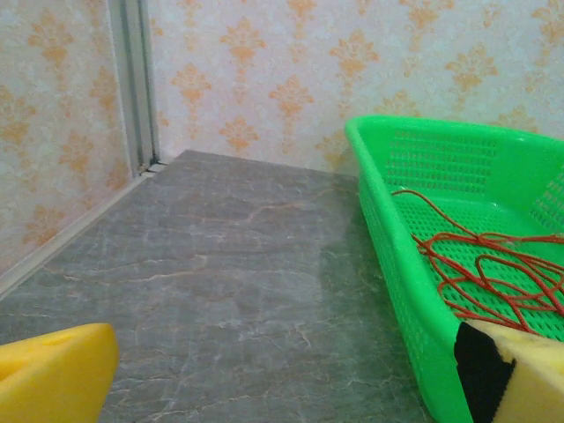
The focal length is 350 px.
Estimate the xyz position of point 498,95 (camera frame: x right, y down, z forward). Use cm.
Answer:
(27.0, -14.3, 42.1)

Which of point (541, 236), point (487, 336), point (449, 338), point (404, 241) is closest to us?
point (487, 336)

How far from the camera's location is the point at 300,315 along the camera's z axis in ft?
0.877

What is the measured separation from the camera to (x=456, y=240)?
0.360m

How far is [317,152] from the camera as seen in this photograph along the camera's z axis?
498mm

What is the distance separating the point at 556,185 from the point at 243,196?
0.350m

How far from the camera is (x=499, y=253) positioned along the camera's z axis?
0.350 meters

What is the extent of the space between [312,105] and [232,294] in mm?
296

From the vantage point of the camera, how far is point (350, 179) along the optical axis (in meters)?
0.492

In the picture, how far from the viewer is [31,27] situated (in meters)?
0.327

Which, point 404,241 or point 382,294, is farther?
point 382,294

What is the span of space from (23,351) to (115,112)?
1.517 feet

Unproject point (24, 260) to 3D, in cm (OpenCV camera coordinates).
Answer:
(-25.7, 4.9, 34.8)

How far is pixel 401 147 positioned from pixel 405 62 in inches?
4.09

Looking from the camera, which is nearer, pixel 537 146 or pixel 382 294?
pixel 382 294

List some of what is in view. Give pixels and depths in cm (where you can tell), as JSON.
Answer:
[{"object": "green basket wall", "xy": [388, 230], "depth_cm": 20.4}, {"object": "red cables", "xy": [493, 274]}]

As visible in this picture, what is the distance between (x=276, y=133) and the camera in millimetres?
497

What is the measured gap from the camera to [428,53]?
1.358 feet
